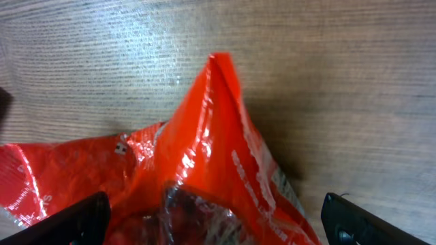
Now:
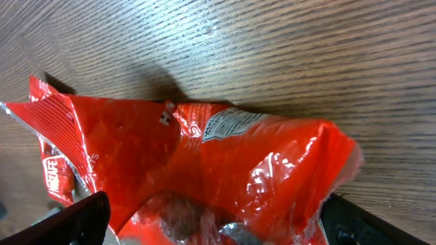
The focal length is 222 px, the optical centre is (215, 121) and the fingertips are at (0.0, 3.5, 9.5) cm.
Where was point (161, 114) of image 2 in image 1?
[115, 145]
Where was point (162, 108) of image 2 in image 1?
[116, 140]
